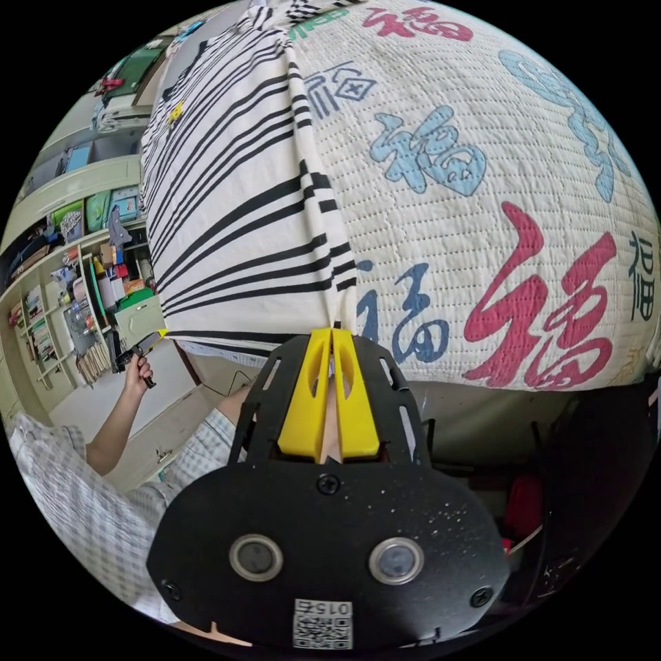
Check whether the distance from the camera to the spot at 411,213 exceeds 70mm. Yes.
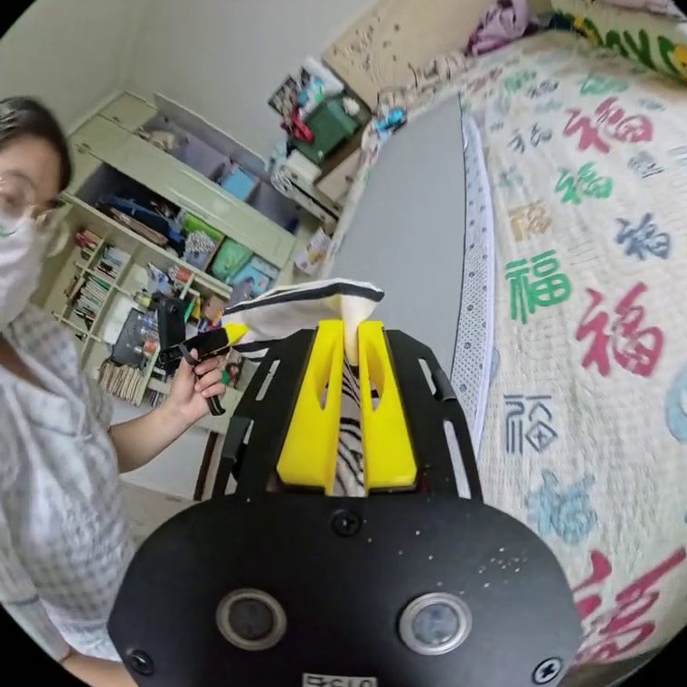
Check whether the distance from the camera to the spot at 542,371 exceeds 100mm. Yes.
